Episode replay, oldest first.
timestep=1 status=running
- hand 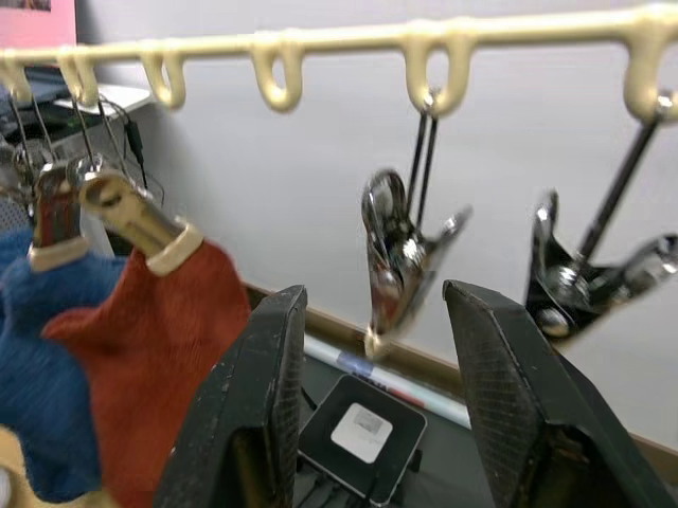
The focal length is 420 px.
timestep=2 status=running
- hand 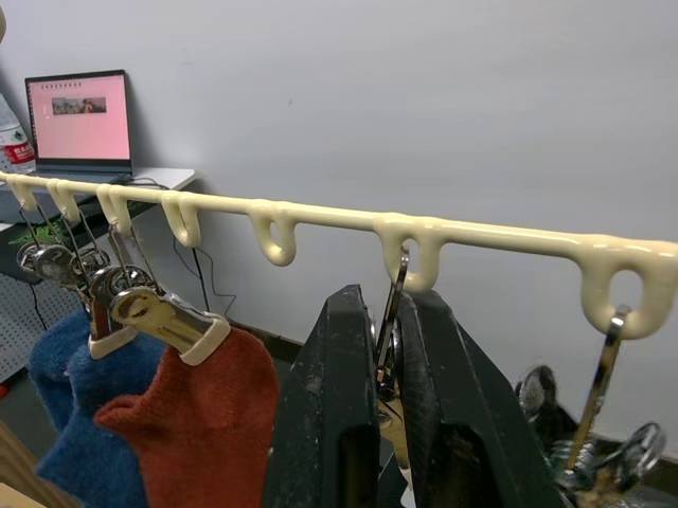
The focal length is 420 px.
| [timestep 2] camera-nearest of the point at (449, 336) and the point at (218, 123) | the point at (449, 336) |
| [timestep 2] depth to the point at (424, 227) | 9.3 centimetres |
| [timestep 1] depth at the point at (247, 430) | 6.1 centimetres |
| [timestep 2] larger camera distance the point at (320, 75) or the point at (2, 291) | the point at (2, 291) |
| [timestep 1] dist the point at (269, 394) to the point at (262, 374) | 0.4 centimetres |
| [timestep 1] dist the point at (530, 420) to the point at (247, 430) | 4.2 centimetres |
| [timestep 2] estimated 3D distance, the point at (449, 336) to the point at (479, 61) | 60.2 centimetres |
